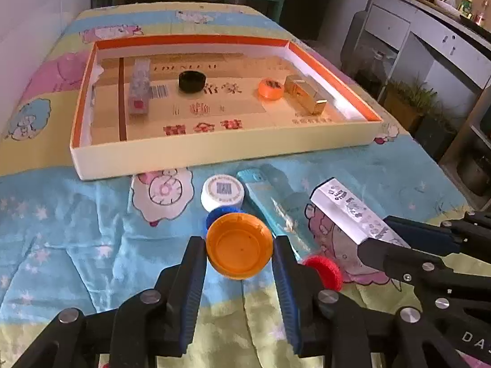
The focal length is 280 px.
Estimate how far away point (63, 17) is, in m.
0.43
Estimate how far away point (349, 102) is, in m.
0.31
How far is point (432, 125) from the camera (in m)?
1.07
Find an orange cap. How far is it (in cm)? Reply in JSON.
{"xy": [239, 245], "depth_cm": 12.3}
